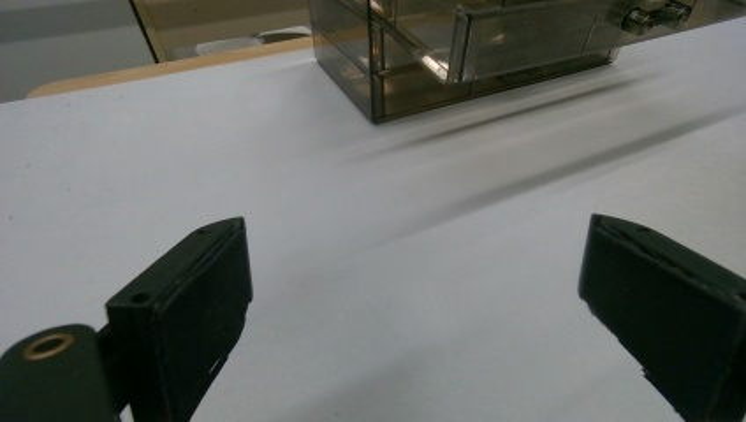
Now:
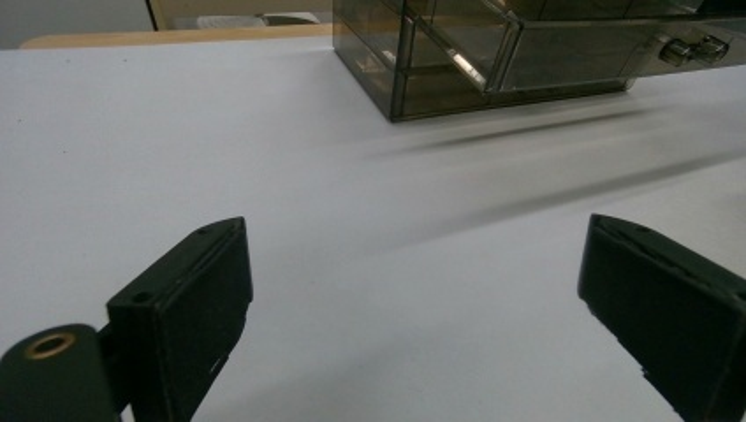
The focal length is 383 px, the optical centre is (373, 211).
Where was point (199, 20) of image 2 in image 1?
[198, 47]
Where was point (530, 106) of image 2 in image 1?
[513, 91]
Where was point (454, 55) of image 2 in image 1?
[418, 52]
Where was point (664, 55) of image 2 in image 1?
[626, 25]
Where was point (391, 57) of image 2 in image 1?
[365, 61]
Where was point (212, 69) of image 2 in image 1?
[202, 94]
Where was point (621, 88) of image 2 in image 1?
[606, 62]
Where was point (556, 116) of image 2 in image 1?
[540, 98]
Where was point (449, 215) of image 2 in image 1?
[434, 207]
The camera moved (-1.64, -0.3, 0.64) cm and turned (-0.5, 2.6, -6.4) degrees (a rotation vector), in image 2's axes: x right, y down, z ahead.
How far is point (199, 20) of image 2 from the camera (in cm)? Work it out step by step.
Same point in image 1: (198, 47)
Lens distortion: small
Corrected for the turn = (198, 47) rotated by (0.5, -2.6, 6.4) degrees = (196, 20)
Parallax in x = 196 − 199 = -3 px, too small to triangulate
Depth ≈ 121.6 cm
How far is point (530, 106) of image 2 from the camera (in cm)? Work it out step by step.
Same point in image 1: (513, 91)
Lens distortion: small
Corrected for the turn = (513, 91) rotated by (0.5, -2.6, 6.4) degrees = (506, 104)
Parallax in x = 506 − 530 = -24 px
Pixels from centre = 506 − 373 = 133 px
Depth = (focal length × move right − pixels from centre × move ahead) / parallax = (383 × (-1.64) − 133 × 0.64) / (-24) = (-628.12 − 85.12) / (-24) = -713.24 / (-24) = 29.7 cm
